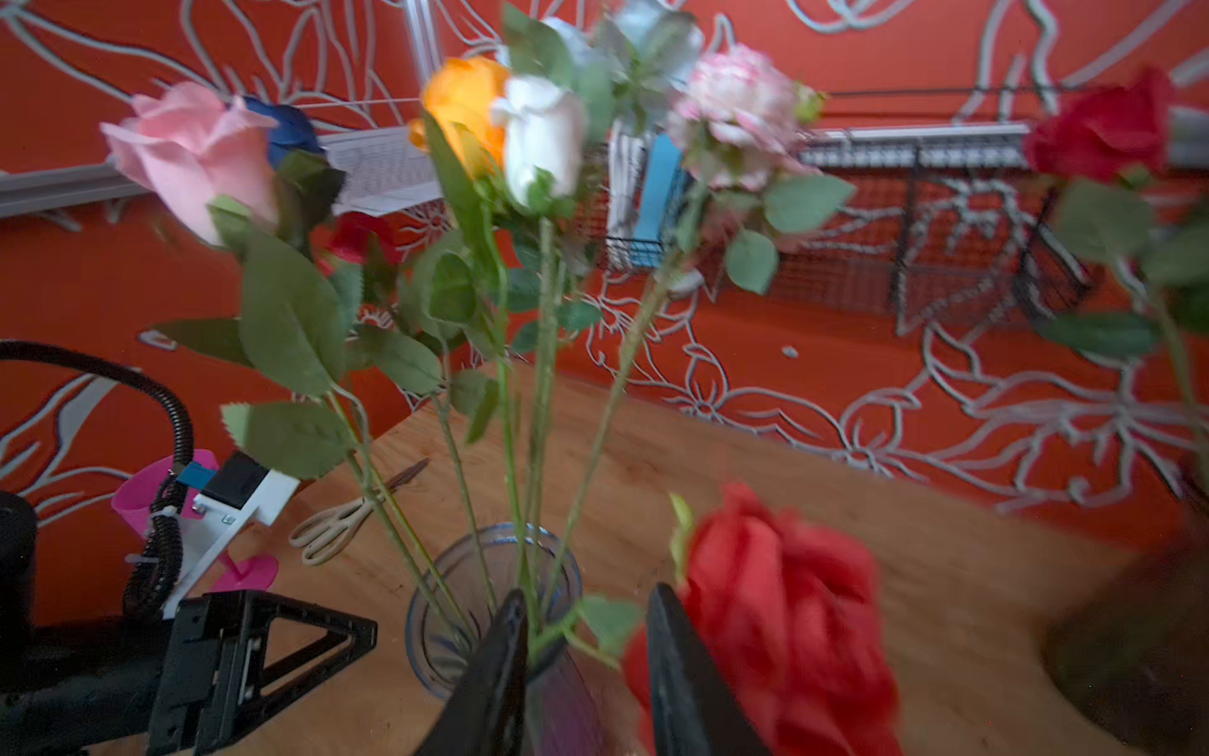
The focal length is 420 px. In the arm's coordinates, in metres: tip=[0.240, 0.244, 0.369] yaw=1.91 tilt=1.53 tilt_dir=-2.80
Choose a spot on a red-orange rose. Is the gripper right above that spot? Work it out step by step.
Red-orange rose: pixel (778, 591)
Spot straight below the gripper: below the picture
Gap right in the picture ≈ 0.048 m
Gap up in the picture ≈ 0.009 m
Picture right, in the arm's axes = (cos(yaw), sin(yaw)) = (cos(1.91), sin(1.91)) = (-0.333, 0.943)
Picture up, in the arm's axes = (-sin(yaw), cos(yaw)) = (-0.943, -0.333)
Move = gap right × picture right + gap up × picture up = 0.048 × (-0.333, 0.943) + 0.009 × (-0.943, -0.333) = (-0.024, 0.042) m
Target = tip + move = (0.240, 0.244) + (-0.024, 0.042) = (0.216, 0.286) m
Length of the move = √((-0.024)² + 0.042²) = 0.048 m
Lined up (within 0.02 m)? 0.048 ≥ 0.02, so no
